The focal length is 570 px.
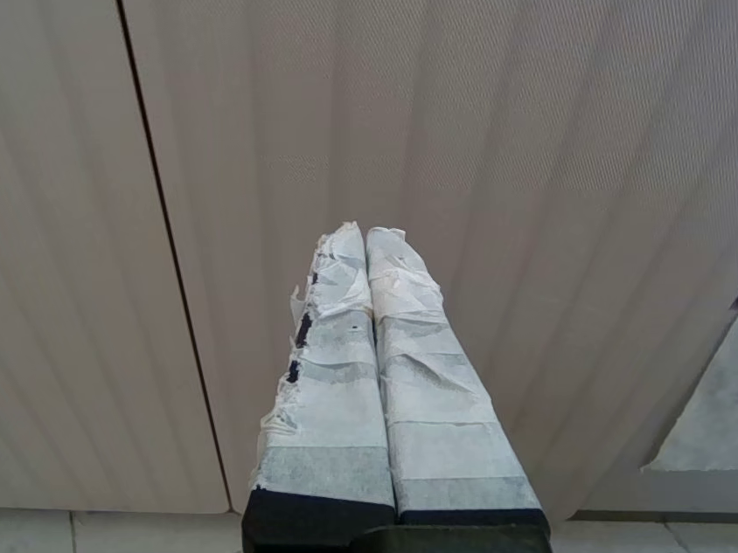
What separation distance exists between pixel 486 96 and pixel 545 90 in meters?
0.031

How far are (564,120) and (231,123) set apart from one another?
187 mm

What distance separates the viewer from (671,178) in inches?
14.27

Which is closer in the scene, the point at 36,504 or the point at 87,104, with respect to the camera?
the point at 87,104

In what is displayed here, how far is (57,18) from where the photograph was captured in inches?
10.77

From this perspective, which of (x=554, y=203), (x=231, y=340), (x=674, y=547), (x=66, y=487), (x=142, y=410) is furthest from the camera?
(x=674, y=547)

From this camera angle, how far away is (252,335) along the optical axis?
1.461 feet

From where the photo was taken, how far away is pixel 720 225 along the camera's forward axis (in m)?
0.391

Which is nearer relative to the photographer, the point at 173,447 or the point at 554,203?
the point at 554,203

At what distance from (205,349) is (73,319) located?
105mm

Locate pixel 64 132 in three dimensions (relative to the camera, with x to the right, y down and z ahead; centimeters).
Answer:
(-17.7, -8.4, 31.6)

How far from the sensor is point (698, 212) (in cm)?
38.2

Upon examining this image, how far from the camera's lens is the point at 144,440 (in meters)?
0.551

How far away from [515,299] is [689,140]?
149mm

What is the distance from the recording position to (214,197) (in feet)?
1.157

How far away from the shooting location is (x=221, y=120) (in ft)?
1.043

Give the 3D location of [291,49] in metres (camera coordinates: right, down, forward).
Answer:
(-0.041, -0.118, 0.293)
